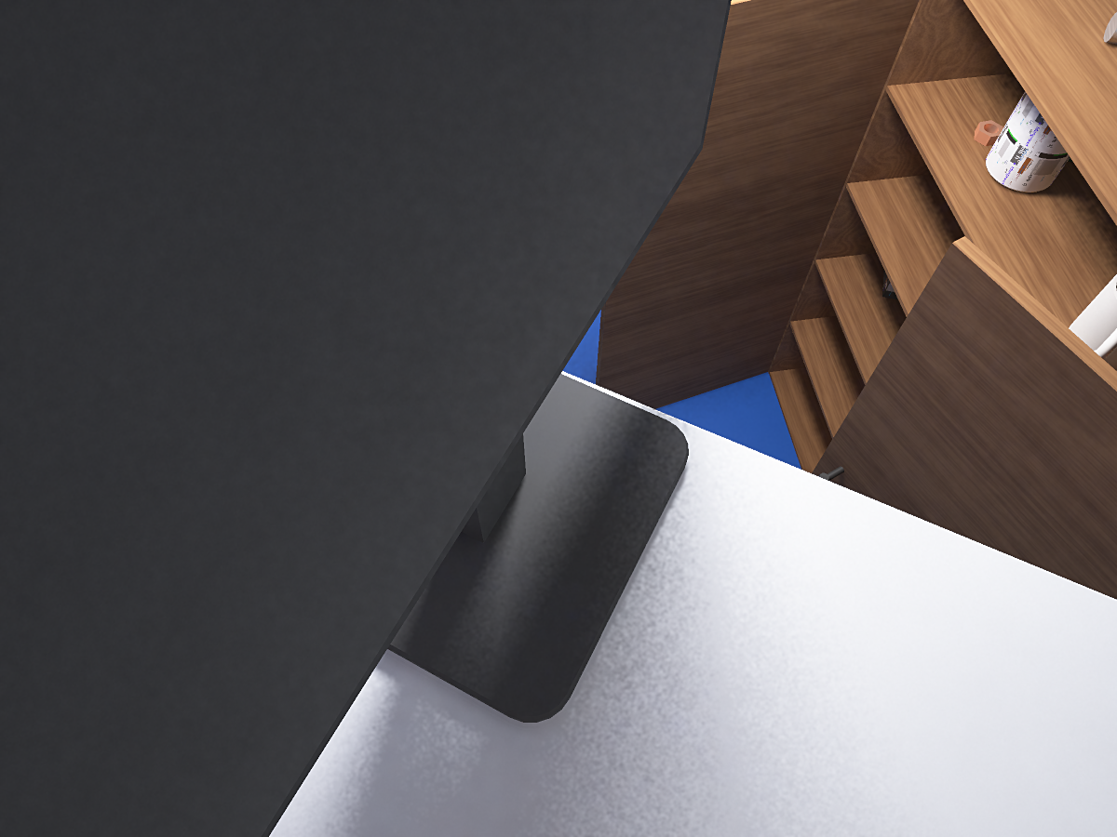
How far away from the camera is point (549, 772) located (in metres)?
0.448

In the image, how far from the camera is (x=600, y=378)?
51.78 inches

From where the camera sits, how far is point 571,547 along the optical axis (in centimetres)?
50.5

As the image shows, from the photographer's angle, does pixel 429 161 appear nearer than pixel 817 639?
Yes

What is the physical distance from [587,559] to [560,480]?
5.7 centimetres

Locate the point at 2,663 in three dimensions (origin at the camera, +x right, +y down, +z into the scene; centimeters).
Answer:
(-11.3, 5.0, 16.4)

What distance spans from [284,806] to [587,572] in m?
0.214

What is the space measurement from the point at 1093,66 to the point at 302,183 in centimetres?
84.3

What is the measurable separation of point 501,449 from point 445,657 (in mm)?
137

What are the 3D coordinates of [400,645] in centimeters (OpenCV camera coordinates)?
(-9.3, 13.4, 47.3)

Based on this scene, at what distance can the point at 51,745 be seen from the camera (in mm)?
189

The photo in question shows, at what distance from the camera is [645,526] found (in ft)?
1.679

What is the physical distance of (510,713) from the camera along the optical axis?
1.492ft

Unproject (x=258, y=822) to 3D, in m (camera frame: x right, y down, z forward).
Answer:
(-0.122, 0.165, 0.327)

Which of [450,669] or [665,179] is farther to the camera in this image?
[665,179]

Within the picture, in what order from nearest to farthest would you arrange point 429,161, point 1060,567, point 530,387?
point 429,161, point 530,387, point 1060,567

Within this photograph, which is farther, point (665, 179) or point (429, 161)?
point (665, 179)

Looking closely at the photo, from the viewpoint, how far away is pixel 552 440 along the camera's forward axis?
0.544m

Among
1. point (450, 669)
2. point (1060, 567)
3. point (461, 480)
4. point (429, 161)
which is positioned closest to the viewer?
point (429, 161)

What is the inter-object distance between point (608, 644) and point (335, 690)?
0.617 feet

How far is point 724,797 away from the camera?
44.1cm

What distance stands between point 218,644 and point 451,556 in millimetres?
265

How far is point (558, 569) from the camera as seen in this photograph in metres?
0.497
